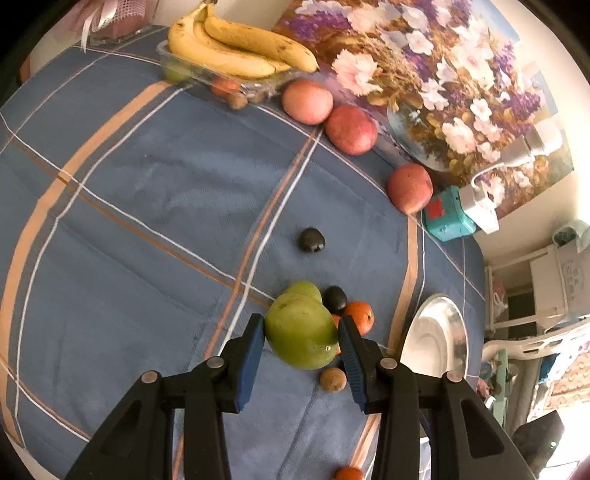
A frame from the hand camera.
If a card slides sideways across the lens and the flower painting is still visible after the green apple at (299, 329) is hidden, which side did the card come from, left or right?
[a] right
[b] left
b
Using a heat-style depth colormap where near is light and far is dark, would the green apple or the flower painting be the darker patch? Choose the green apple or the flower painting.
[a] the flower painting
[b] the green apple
a
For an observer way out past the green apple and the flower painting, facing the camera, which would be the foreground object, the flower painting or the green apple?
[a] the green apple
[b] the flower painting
b
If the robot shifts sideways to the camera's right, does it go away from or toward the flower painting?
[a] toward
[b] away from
a
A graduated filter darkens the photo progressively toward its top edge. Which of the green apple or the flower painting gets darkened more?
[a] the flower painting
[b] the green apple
a
